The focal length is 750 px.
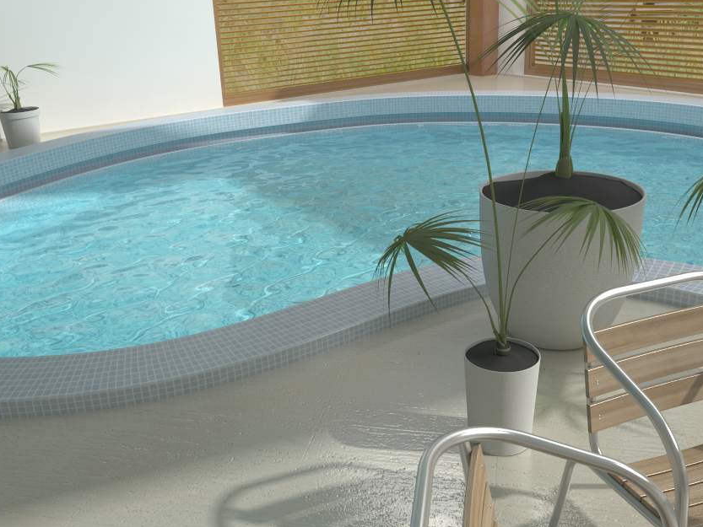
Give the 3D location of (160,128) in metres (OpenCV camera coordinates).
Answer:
(-2.08, -1.47, 8.12)

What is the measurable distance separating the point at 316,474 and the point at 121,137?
617 cm

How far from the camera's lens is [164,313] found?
4.29 metres

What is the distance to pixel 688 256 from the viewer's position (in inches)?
187

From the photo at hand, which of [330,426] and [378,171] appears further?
[378,171]

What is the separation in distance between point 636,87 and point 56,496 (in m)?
8.91

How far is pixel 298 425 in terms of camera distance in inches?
107

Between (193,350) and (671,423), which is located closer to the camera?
(671,423)

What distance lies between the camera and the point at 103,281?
4788mm

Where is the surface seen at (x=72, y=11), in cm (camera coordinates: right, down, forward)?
(-303, -274, 804)

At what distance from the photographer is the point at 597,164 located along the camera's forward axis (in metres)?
7.00

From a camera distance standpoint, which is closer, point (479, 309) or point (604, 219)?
point (604, 219)

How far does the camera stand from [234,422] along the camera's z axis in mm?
2749

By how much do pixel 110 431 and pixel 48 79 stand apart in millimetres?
6461

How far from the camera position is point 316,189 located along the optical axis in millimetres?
6608

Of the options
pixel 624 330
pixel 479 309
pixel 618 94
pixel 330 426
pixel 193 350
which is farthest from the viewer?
pixel 618 94

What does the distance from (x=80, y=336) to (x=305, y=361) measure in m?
1.57

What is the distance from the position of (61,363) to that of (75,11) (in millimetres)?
6184

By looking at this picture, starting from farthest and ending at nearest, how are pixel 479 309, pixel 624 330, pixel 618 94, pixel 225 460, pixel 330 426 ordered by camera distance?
pixel 618 94
pixel 479 309
pixel 330 426
pixel 225 460
pixel 624 330

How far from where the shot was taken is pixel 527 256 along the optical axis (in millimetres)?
2915

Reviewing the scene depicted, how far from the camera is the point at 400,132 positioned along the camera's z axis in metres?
8.74

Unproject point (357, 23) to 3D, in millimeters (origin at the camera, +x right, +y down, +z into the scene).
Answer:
(127, -5186, 16025)

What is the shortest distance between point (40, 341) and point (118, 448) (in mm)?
1641
